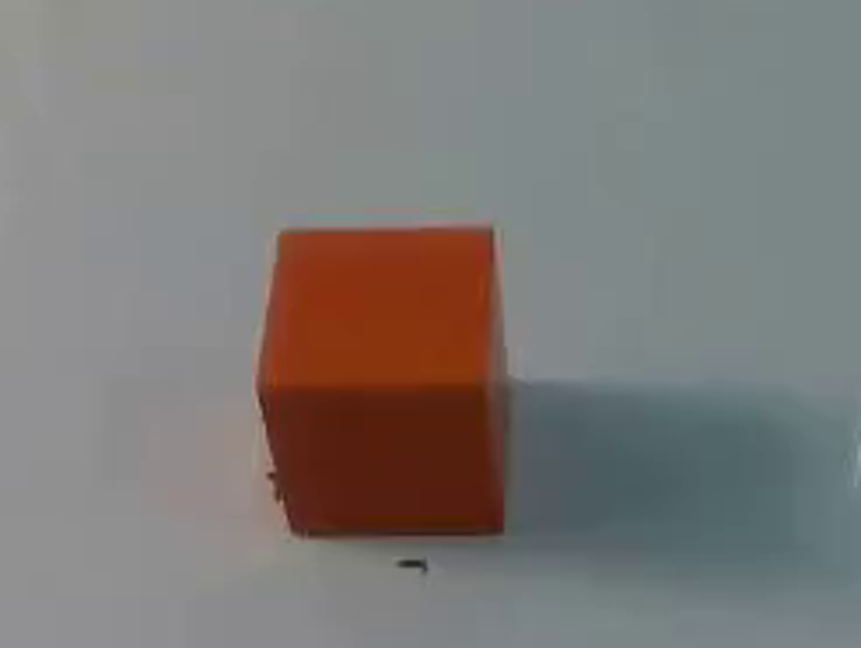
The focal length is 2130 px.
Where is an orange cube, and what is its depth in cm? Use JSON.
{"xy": [386, 341], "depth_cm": 44.7}
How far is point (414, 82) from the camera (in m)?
0.591
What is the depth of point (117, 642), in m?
0.466
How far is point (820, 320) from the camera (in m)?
0.527
